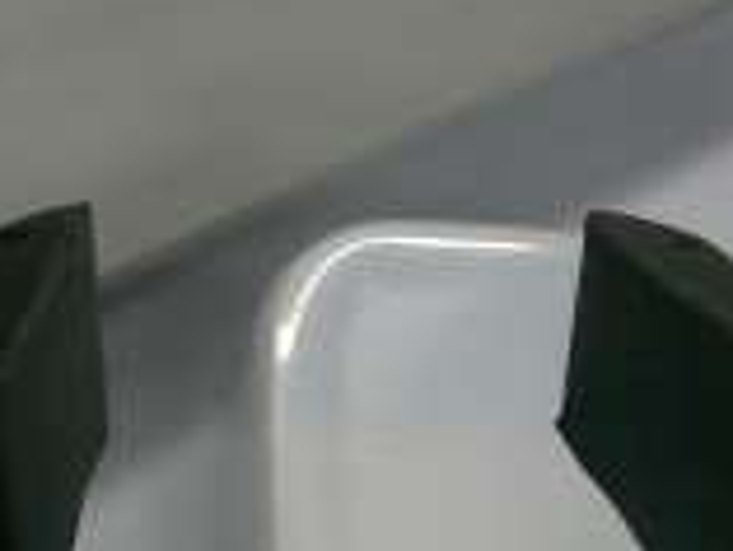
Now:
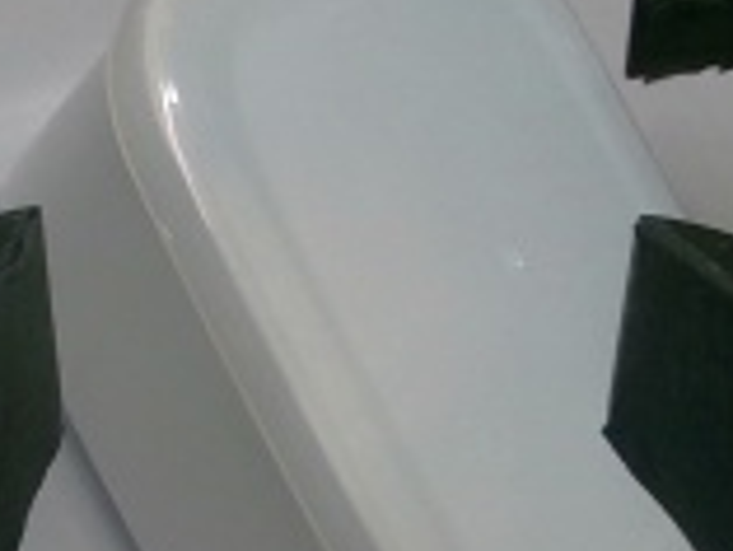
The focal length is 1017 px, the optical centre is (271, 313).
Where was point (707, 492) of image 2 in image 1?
on the gripper
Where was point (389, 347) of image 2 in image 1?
out of view
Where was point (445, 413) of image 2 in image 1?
out of view
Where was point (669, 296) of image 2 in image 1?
on the gripper
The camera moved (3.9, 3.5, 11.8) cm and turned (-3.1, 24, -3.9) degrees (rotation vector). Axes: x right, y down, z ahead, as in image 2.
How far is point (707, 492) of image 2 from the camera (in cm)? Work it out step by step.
Same point in image 1: it moves with the camera, so can't triangulate
Estimated depth: about 8.8 cm
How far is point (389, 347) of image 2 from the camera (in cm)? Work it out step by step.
Same point in image 1: out of view, so can't triangulate
Estimated depth: about 13.9 cm
